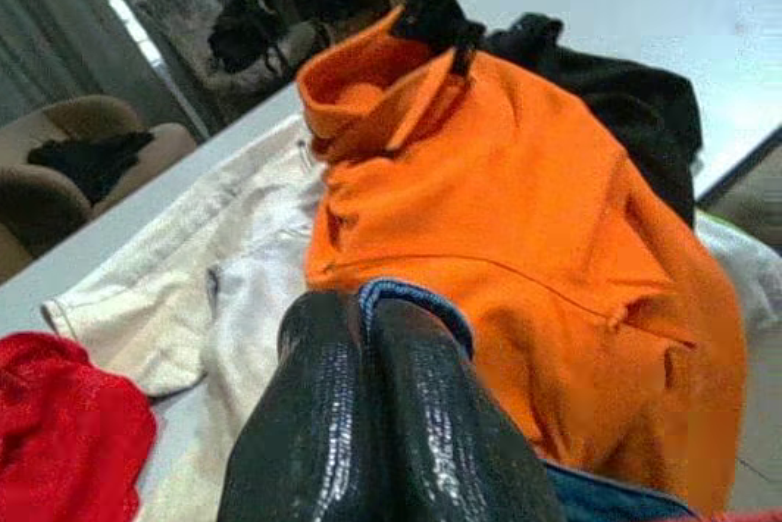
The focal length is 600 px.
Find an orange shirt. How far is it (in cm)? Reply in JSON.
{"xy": [479, 188], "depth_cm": 34.7}
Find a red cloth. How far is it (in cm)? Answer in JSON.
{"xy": [3, 503], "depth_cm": 41.5}
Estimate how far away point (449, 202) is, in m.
0.347
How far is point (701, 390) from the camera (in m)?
0.339
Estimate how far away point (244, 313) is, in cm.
42.2
